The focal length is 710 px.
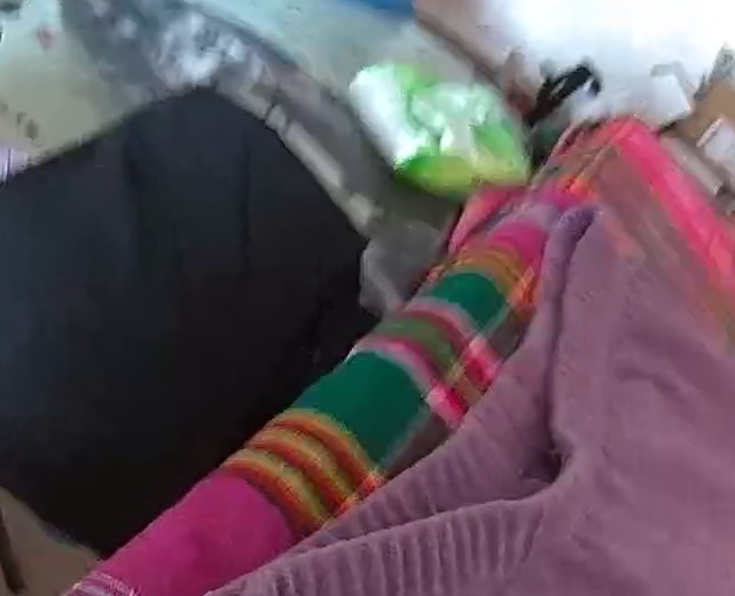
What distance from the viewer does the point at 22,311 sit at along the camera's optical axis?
249mm

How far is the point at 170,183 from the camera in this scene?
0.316 metres

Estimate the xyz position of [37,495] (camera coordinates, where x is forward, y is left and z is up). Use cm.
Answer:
(23.6, 12.4, -7.2)

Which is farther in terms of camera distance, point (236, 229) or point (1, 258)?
point (236, 229)

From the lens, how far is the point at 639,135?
57.0cm

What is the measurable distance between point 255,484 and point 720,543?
0.203 m

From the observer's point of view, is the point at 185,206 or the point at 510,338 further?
the point at 185,206

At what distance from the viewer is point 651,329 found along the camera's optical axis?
0.975 ft

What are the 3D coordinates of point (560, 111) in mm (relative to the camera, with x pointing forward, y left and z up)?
(1366, -394, 385)

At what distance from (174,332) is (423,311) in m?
0.109

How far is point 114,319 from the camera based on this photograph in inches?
10.59

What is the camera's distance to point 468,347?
0.766 ft

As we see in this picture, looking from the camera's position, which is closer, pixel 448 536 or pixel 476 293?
pixel 448 536

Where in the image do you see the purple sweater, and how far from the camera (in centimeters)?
(612, 556), 19.8 centimeters

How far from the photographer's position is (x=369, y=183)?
48.4 cm

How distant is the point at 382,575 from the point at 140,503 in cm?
14.7

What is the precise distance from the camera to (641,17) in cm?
129.5

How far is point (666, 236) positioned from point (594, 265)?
19.0 centimetres
